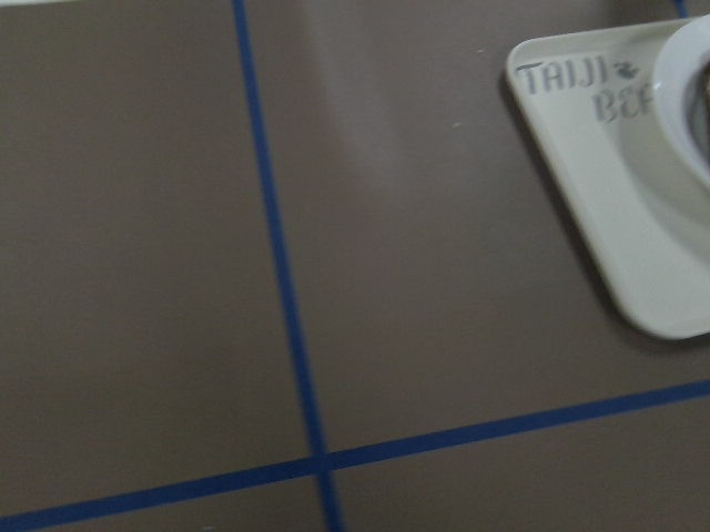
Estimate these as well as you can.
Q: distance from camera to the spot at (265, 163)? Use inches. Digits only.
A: 14.5
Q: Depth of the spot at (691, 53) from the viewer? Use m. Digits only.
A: 0.404
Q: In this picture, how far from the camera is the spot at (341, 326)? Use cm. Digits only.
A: 33.4
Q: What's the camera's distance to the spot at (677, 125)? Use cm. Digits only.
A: 38.9
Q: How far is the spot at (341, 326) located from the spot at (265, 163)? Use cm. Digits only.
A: 13.0
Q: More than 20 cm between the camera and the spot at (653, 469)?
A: Yes.
